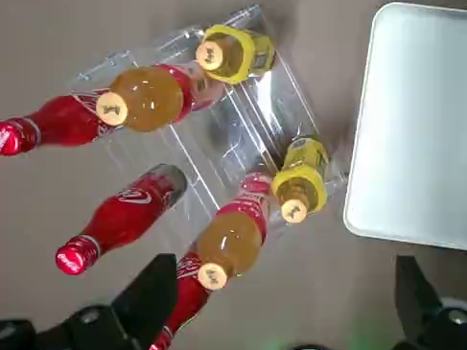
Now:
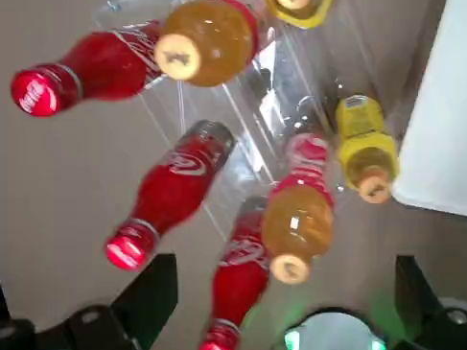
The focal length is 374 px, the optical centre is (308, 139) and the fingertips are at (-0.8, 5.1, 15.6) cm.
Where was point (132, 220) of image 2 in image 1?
[82, 235]
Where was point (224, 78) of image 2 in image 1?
[158, 124]
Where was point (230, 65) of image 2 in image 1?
[162, 114]
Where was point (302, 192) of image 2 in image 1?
[235, 217]
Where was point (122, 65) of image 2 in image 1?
[77, 119]
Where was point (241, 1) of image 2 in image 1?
[182, 66]
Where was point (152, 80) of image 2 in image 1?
[107, 131]
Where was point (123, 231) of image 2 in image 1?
[71, 243]
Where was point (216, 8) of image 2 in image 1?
[151, 72]
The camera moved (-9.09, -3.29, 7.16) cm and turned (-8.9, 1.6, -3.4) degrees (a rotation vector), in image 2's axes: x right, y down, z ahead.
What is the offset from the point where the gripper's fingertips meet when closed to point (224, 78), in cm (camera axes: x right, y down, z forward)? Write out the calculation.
In image 1: (158, 124)
Lens distortion: small
Without the rotation = (158, 124) rotated by (8.9, -1.6, 3.4) degrees = (145, 55)
Parallax in x = 145 − 224 = -79 px
Pixels from centre = 145 − 308 = -163 px
Depth = (focal length × move right − pixels from centre × move ahead) ÷ parallax = (374 × (-9.09) − (-163) × 7.16) ÷ (-79) = (-3399.66 − (-1167.08)) ÷ (-79) = -2232.58 ÷ (-79) = 28.3 cm
Right of the camera = (x − centre x) × depth ÷ focal length = (224 − 308) × 28.3 ÷ 374 = -6.4 cm
Down from the camera = (y − centre y) × depth ÷ focal length = (78 − 139) × 28.3 ÷ 374 = -4.6 cm
From the fingertips = (right, down, depth) − fingertips = (-6.4, -4.6, 28.3) − (-0.8, 5.1, 15.6) = (-5.6, -9.7, 12.7) cm
Between the fingers? no
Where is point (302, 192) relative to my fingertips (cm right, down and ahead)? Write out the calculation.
In image 1: (235, 217)
Lens distortion: small
Without the rotation = (235, 217) rotated by (8.9, -1.6, 3.4) degrees = (223, 153)
Parallax in x = 223 − 302 = -79 px
Pixels from centre = 223 − 308 = -85 px
Depth = (focal length × move right − pixels from centre × move ahead) ÷ parallax = (374 × (-9.09) − (-85) × 7.16) ÷ (-79) = (-3399.66 − (-608.6)) ÷ (-79) = -2791.06 ÷ (-79) = 35.3 cm
Right of the camera = (x − centre x) × depth ÷ focal length = (302 − 308) × 35.3 ÷ 374 = -0.6 cm
Down from the camera = (y − centre y) × depth ÷ focal length = (192 − 139) × 35.3 ÷ 374 = 5.0 cm
From the fingertips = (right, down, depth) − fingertips = (-0.6, 5.0, 35.3) − (-0.8, 5.1, 15.6) = (0.2, -0.1, 19.7) cm
Between the fingers? no
